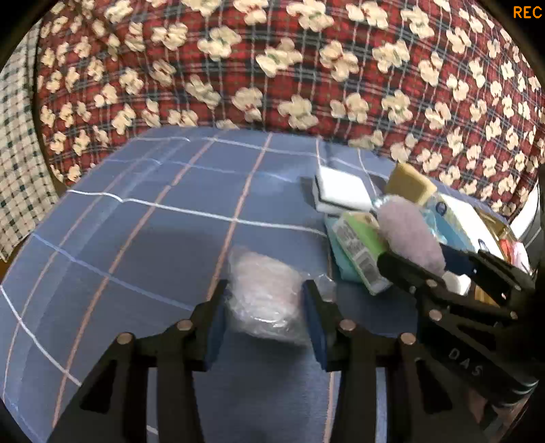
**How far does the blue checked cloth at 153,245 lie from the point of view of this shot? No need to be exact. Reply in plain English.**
6 in, roughly.

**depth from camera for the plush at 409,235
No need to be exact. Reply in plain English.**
Looks like 5 in.

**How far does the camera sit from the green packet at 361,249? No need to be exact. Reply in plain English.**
Somewhere near 6 in.

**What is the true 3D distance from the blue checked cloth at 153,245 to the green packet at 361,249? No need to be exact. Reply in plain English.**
About 7 in.

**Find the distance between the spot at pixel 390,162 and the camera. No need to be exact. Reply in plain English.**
That's 15 in.

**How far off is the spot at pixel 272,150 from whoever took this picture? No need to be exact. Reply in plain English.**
Maybe 13 in.

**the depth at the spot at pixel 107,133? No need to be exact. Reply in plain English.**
15 in, roughly.

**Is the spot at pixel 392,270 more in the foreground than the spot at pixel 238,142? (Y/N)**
Y.

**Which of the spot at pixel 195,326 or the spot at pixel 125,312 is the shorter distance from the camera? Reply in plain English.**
The spot at pixel 195,326, by the look of it.

